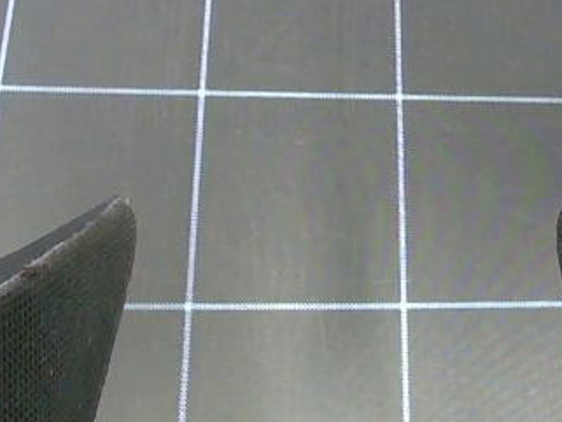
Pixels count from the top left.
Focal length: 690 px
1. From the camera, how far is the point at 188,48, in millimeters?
365 millimeters.
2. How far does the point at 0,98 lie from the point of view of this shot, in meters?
0.362 meters.
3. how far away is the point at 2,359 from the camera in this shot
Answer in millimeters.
100 millimeters.
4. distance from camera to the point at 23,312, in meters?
0.106 meters.
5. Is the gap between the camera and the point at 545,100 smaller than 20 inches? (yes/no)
Yes.
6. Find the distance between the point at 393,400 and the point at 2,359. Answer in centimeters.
25.7 centimeters.
